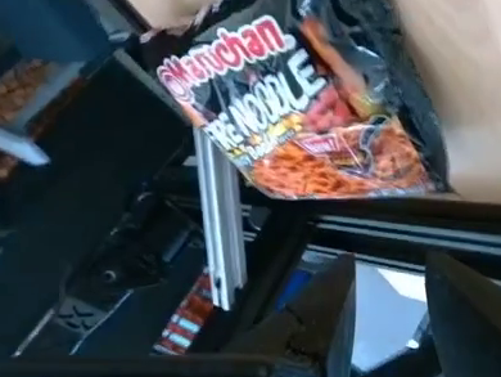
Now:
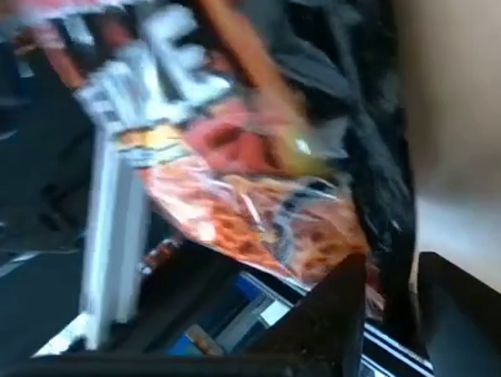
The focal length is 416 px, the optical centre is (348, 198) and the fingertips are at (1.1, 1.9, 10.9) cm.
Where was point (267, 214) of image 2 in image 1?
[355, 145]
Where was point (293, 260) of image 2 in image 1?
[375, 168]
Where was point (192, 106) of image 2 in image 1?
[309, 96]
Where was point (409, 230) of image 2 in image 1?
[436, 134]
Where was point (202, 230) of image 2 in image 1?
[303, 188]
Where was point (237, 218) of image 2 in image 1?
[328, 167]
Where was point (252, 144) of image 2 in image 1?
[342, 106]
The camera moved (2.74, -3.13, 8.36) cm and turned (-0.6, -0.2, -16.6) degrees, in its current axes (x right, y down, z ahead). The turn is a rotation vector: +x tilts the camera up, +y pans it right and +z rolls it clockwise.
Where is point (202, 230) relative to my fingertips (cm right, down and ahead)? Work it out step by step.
Same point in image 1: (303, 188)
Lens distortion: small
Without the rotation = (303, 188) rotated by (0.6, 0.2, 16.6) degrees = (310, 171)
Shift in x = 310 - 202 = 108 px
Pixels from centre = 310 - 348 = -38 px
Depth = (focal length * move right - pixels from centre * move ahead) / shift = (416 * 2.74 - (-38) * 8.36) / 108 = (1139.84 - (-317.68)) / 108 = 1457.52 / 108 = 13.5 cm
Right of the camera = (x - centre x) * depth / focal length = (202 - 348) * 13.5 / 416 = -4.7 cm
Down from the camera = (y - centre y) * depth / focal length = (230 - 198) * 13.5 / 416 = 1.0 cm
Offset = (right, down, depth) - fingertips = (-4.7, 1.0, 13.5) - (1.1, 1.9, 10.9) = (-5.8, -0.9, 2.6) cm
If I closed now, would that point be between the fingertips? no
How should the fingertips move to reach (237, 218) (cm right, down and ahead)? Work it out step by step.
Same point in image 1: (328, 167)
Lens distortion: small
Without the rotation = (328, 167) rotated by (0.6, 0.2, 16.6) degrees = (340, 158)
Shift in x = 340 - 237 = 103 px
Pixels from centre = 340 - 348 = -8 px
Depth = (focal length * move right - pixels from centre * move ahead) / shift = (416 * 2.74 - (-8) * 8.36) / 103 = (1139.84 - (-66.88)) / 103 = 1206.72 / 103 = 11.7 cm
Right of the camera = (x - centre x) * depth / focal length = (237 - 348) * 11.7 / 416 = -3.1 cm
Down from the camera = (y - centre y) * depth / focal length = (218 - 198) * 11.7 / 416 = 0.6 cm
Offset = (right, down, depth) - fingertips = (-3.1, 0.6, 11.7) - (1.1, 1.9, 10.9) = (-4.2, -1.3, 0.8) cm
If I closed now, would that point be between the fingertips? maybe
